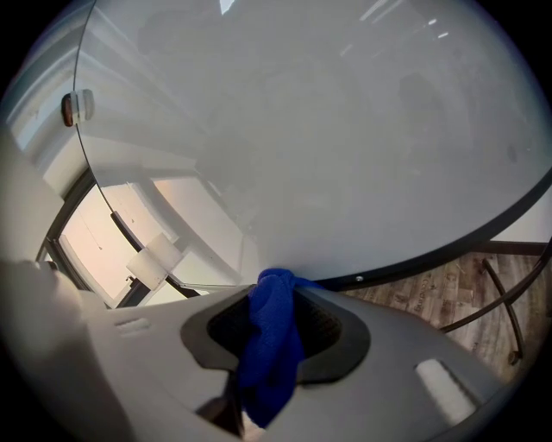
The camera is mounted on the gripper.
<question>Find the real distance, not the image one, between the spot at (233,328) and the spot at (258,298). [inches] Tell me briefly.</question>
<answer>About 1 in apart.</answer>
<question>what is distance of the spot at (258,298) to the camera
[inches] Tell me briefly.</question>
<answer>Close to 3 in.</answer>
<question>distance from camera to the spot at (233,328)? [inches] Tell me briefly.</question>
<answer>About 3 in.</answer>
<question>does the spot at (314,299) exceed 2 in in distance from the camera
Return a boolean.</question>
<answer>true</answer>
